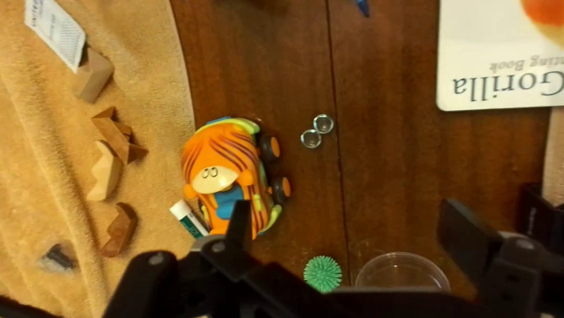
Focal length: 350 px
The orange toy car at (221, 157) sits 0.312 m from the camera.
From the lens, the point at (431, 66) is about 0.305 m away.
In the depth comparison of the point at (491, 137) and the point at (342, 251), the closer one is the point at (491, 137).
